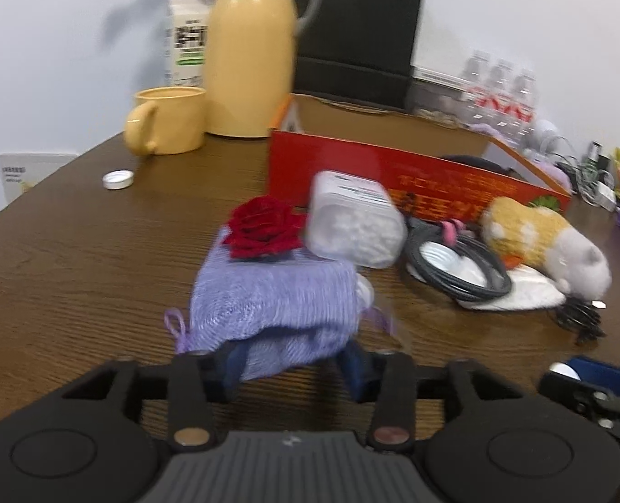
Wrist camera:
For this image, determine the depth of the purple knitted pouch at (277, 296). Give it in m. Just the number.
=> 0.150
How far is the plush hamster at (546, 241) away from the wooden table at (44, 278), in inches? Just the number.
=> 15.9
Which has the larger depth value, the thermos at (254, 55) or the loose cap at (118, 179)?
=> thermos
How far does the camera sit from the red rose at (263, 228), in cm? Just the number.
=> 22.3
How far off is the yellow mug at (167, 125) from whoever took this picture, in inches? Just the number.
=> 14.7
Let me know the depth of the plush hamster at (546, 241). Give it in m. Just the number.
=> 0.248
